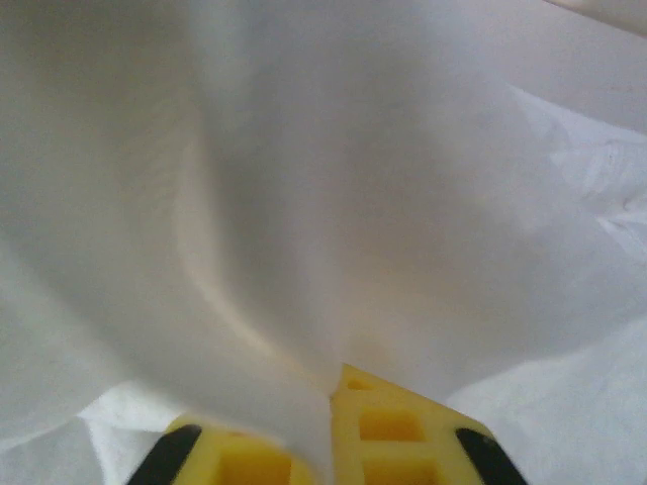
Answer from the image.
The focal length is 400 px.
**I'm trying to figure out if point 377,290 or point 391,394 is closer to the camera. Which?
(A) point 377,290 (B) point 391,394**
B

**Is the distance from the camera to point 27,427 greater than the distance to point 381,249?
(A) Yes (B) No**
B

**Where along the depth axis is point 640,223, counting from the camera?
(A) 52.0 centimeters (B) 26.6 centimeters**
B

